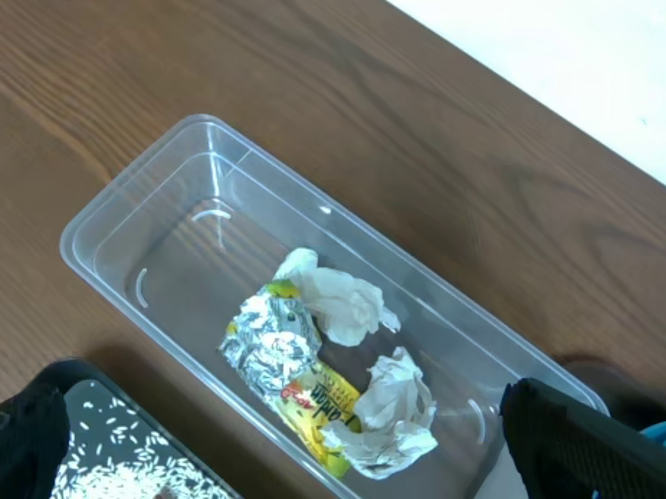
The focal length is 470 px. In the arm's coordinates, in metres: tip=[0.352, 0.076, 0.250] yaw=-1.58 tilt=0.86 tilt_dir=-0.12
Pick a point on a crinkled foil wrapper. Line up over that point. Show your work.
Crinkled foil wrapper: pixel (271, 345)
Where the gripper would land: (234, 428)
Offset right in the image ≈ 0.022 m
Offset up in the image ≈ 0.051 m
Image right, in the arm's axes = (cos(yaw), sin(yaw)) = (cos(-1.58), sin(-1.58)) = (-0.009, -1.000)
Image up, in the arm's axes = (-sin(yaw), cos(yaw)) = (1.000, -0.009)
Move = offset right × image right + offset up × image up = 0.022 × (-0.009, -1.000) + 0.051 × (1.000, -0.009) = (0.051, -0.022) m
New position = tip + move = (0.352, 0.076) + (0.051, -0.022) = (0.403, 0.054) m
Length of the move = √(0.051² + (-0.022)²) = 0.056 m
Lined up before moving (within 0.02 m)? 0.056 ≥ 0.02, so no
